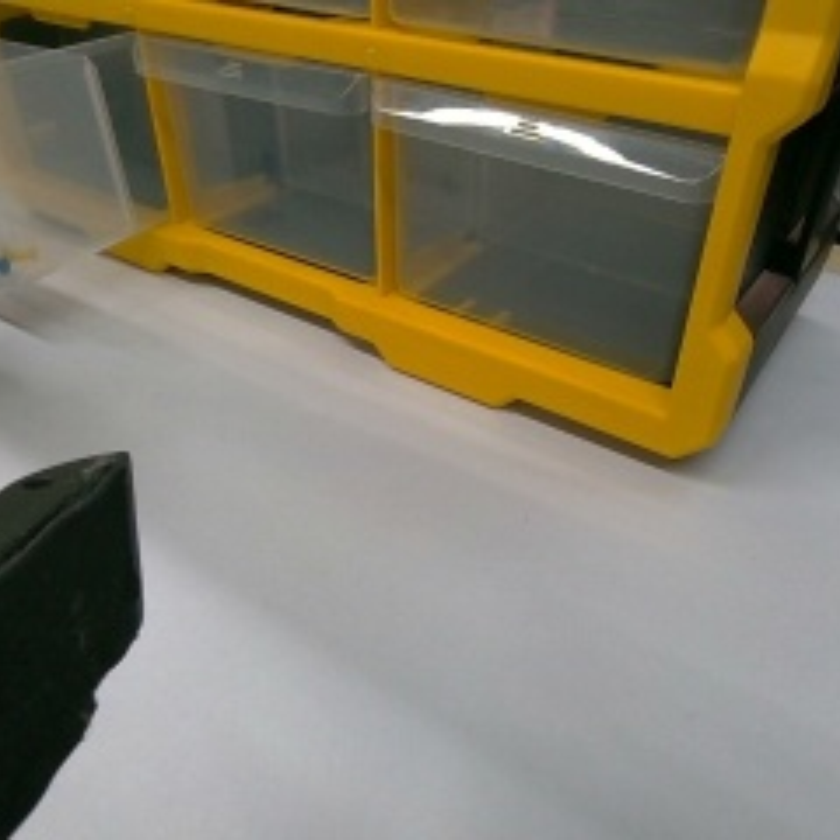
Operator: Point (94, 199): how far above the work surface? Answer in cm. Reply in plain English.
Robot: Its height is 4.8 cm.
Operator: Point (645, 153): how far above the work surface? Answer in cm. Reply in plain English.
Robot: It's 10.1 cm up.
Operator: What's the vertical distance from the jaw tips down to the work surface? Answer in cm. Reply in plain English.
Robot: The tips are 9.3 cm up.
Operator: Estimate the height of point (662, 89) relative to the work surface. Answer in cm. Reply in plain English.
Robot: It's 11.7 cm up.
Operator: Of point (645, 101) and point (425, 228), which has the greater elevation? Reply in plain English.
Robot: It's point (645, 101).
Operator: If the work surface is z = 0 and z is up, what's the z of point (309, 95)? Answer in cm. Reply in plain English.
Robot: Its height is 9.8 cm.
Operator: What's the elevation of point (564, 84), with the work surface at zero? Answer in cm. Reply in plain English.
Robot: Its height is 11.4 cm.
